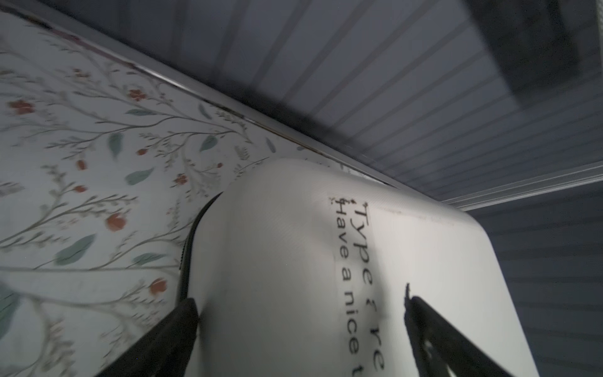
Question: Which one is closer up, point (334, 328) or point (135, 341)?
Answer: Point (334, 328).

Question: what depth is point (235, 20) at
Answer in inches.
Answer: 10.2 inches.

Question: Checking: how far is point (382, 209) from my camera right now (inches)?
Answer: 5.0 inches.

